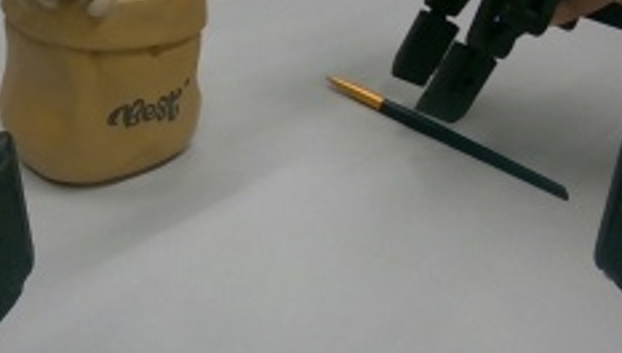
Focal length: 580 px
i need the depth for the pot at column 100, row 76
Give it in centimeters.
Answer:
It's about 20.8 cm away.
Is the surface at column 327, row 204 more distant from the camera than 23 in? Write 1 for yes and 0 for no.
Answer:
0
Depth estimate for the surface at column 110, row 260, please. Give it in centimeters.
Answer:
20.3 cm from the camera.
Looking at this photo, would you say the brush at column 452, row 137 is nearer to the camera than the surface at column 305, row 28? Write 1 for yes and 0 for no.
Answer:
1
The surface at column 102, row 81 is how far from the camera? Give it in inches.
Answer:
Close to 8.3 in.
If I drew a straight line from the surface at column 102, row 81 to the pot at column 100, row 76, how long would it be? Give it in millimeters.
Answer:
I get 2 mm.
